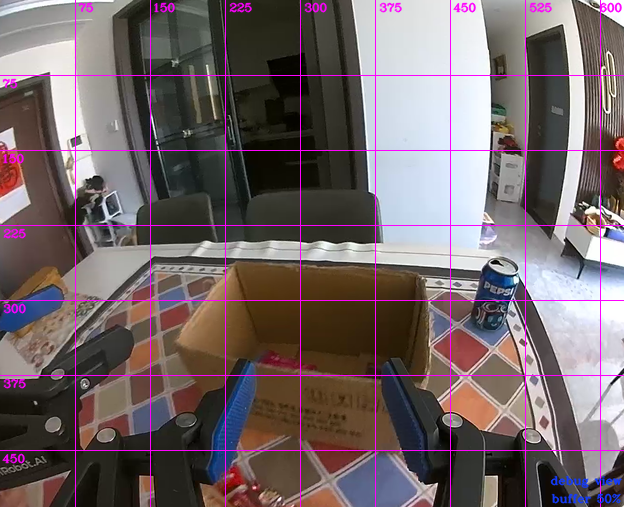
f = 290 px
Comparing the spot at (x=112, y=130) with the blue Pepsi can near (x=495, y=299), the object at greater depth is the spot at (x=112, y=130).
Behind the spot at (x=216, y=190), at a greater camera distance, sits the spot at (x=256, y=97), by 1.5 m.
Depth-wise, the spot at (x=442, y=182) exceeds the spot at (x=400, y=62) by 0.2 m.
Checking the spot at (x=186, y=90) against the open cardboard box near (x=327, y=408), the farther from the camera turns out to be the spot at (x=186, y=90).
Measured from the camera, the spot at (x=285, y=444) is 0.3 m away.
